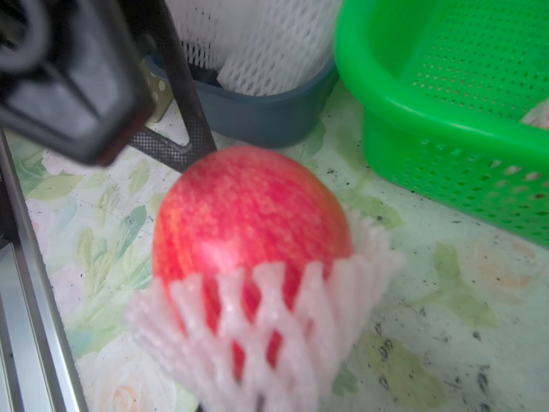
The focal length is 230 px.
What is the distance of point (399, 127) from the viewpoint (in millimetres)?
106

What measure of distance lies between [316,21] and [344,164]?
0.097 m

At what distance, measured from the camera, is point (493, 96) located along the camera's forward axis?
21.2cm

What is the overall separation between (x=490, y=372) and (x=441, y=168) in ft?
0.374

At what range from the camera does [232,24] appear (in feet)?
0.558

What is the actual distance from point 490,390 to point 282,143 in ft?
0.651

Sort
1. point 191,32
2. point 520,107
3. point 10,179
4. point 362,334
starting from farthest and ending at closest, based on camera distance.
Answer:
point 10,179 > point 520,107 > point 191,32 > point 362,334

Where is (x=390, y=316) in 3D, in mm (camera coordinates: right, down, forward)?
(75, 68, 157)

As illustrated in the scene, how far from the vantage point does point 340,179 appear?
0.196m

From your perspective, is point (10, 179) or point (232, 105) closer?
point (232, 105)

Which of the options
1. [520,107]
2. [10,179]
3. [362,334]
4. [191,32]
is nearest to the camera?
[362,334]

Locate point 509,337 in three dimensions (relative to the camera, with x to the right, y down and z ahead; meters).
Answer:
(0.140, 0.073, 0.150)

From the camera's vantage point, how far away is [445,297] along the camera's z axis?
160mm

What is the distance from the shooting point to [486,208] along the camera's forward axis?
0.154m

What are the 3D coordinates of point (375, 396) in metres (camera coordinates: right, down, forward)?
(0.060, 0.107, 0.142)

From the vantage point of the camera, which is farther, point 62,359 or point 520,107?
point 520,107

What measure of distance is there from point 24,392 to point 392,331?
10.75 inches

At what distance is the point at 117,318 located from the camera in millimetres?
168

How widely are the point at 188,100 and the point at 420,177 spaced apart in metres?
0.146

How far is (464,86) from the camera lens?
21.8 centimetres

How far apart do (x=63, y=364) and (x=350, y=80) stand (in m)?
0.263

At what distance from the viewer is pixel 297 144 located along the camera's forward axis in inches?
8.37
